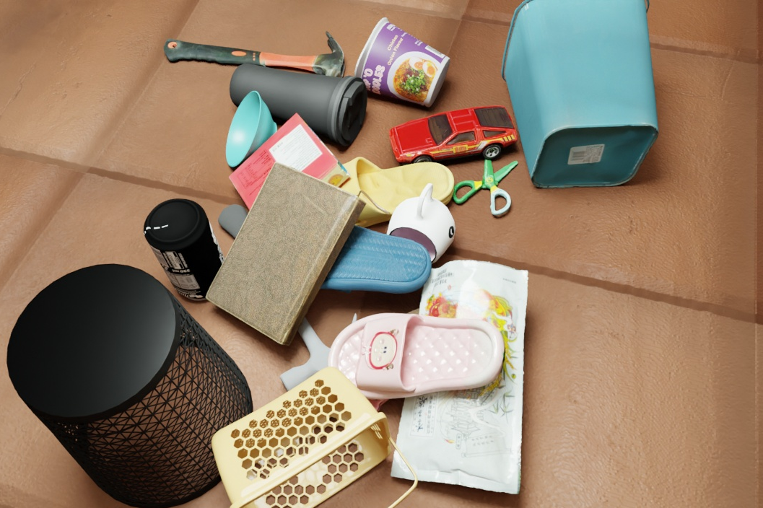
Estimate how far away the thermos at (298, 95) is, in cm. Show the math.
Edges: (235, 68), (364, 120)
Physical size across the line of sight ≈ 22.2 cm
Size in pixels = √((364 - 235)² + (120 - 68)²) = 139 px
Focal length ≈ 660 px
Distance = focal length · physical size / size in pixels = 660 · 22.2 / 139 = 105.4 cm
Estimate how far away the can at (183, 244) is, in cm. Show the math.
Edges: (153, 207), (205, 300)
Physical size across the line of sight ≈ 14.0 cm
Size in pixels = √((205 - 153)² + (300 - 207)²) = 107 px
Distance = focal length · physical size / size in pixels = 660 · 14.0 / 107 = 86.4 cm
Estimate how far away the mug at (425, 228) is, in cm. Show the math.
Edges: (397, 205), (452, 241)
Physical size across the line of sight ≈ 9.0 cm
Size in pixels = √((452 - 397)² + (241 - 205)²) = 66 px
Distance = focal length · physical size / size in pixels = 660 · 9.0 / 66 = 90.0 cm
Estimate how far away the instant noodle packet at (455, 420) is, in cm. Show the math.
Edges: (469, 259), (458, 485)
Physical size across the line of sight ≈ 27.2 cm
Size in pixels = √((469 - 458)² + (485 - 259)²) = 226 px
Distance = focal length · physical size / size in pixels = 660 · 27.2 / 226 = 79.4 cm
